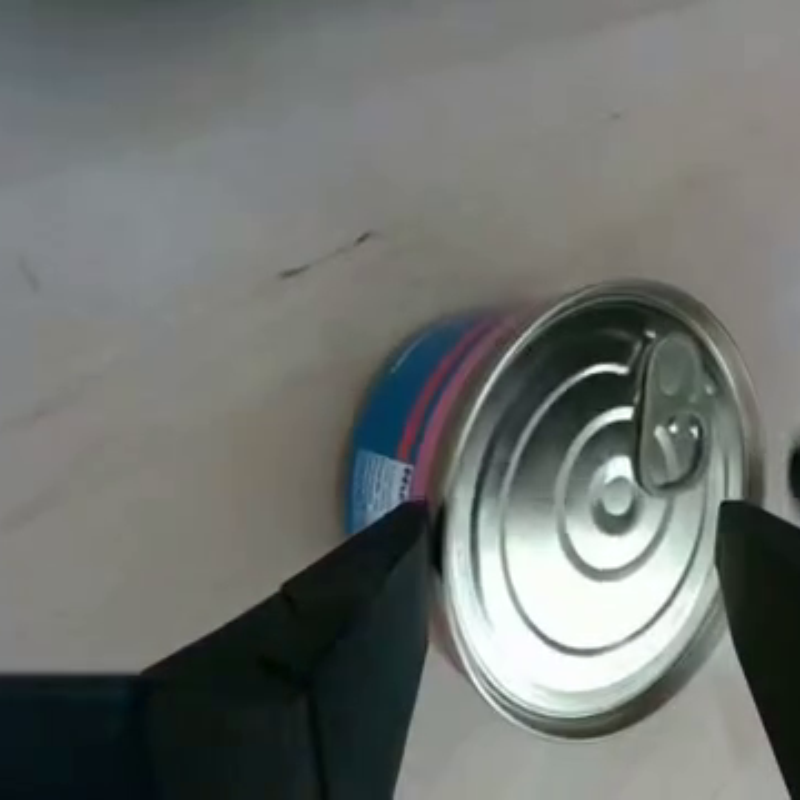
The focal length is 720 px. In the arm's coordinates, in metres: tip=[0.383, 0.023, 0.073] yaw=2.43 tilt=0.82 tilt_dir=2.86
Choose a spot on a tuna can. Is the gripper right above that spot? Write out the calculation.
Tuna can: at (596, 534)
Where the gripper would land: (503, 522)
Gap right in the picture ≈ 0.020 m
Gap up in the picture ≈ -0.005 m
Picture right, in the arm's axes = (cos(yaw), sin(yaw)) = (cos(2.43), sin(2.43)) = (-0.757, 0.653)
Picture up, in the arm's axes = (-sin(yaw), cos(yaw)) = (-0.653, -0.757)
Move = gap right × picture right + gap up × picture up = 0.020 × (-0.757, 0.653) + (-0.005) × (-0.653, -0.757) = (-0.012, 0.017) m
Goal = tip + move = (0.383, 0.023) + (-0.012, 0.017) = (0.371, 0.040) m
Length of the move = √((-0.012)² + 0.017²) = 0.021 m
Lined up (within 0.02 m)? 0.021 ≥ 0.02, so no
